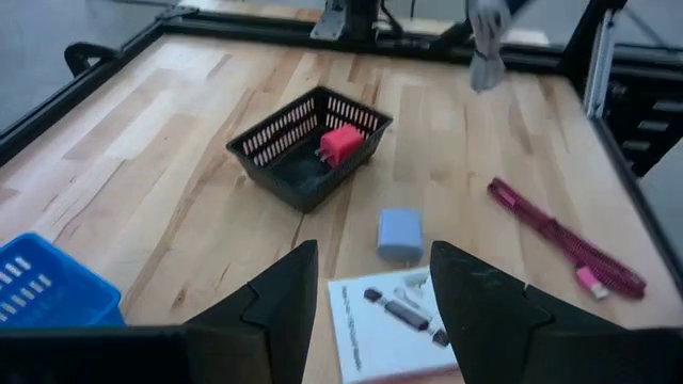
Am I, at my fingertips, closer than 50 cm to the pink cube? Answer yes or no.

Yes.

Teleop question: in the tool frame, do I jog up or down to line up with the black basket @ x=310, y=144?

Down.

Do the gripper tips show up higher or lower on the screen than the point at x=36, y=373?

Higher.

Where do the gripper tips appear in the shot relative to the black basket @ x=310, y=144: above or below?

Below.

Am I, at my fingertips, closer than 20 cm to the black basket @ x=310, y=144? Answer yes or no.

No.

